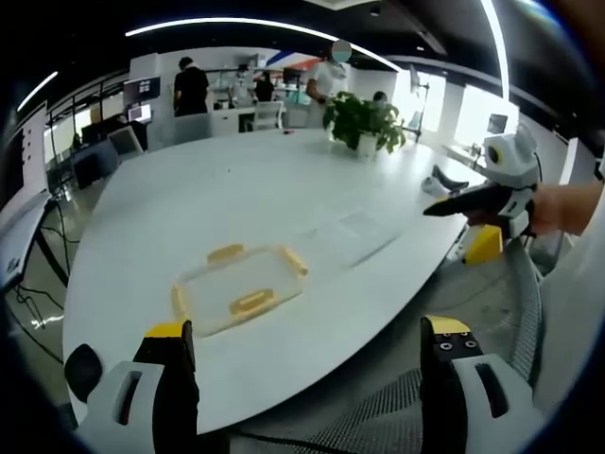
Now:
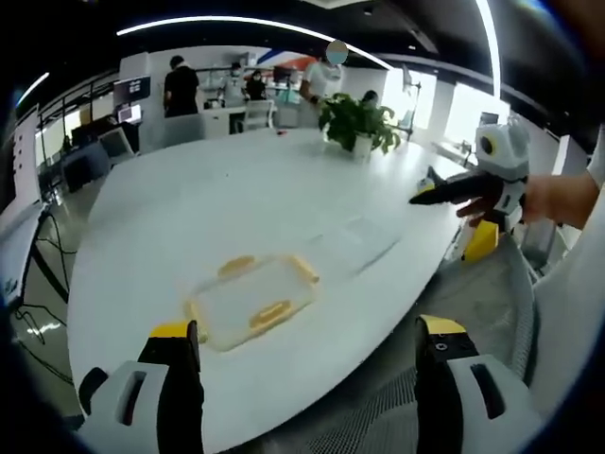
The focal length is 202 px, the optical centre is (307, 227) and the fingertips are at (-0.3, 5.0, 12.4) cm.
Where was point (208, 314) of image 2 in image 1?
[193, 300]
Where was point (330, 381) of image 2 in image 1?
[318, 372]
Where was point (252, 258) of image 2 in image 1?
[241, 247]
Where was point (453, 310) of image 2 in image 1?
[451, 310]
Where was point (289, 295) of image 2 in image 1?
[275, 285]
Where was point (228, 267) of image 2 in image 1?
[215, 255]
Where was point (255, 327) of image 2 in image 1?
[237, 314]
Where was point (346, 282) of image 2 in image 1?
[338, 275]
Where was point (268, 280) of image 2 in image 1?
[256, 270]
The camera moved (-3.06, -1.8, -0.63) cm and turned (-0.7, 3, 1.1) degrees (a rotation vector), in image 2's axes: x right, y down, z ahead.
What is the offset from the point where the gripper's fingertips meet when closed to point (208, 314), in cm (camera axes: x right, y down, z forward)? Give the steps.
Match in image 1: (193, 300)
Lens distortion: too large to triangulate
Depth ≈ 23.5 cm
Right of the camera ≈ -13.8 cm
Down from the camera ≈ 11.9 cm
From the fingertips = (right, down, depth) − fingertips = (-13.8, 11.9, 23.5) − (-0.3, 5.0, 12.4) = (-13.5, 6.9, 11.1) cm
Would the fingertips close on that exact spot? no
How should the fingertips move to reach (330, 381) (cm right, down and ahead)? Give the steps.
Match in image 1: (318, 372)
Lens distortion: too large to triangulate
Depth ≈ 18.6 cm
Right of the camera ≈ 2.7 cm
Down from the camera ≈ 18.2 cm
From the fingertips = (right, down, depth) − fingertips = (2.7, 18.2, 18.6) − (-0.3, 5.0, 12.4) = (3.0, 13.2, 6.2) cm
Would the fingertips close on that exact spot? no
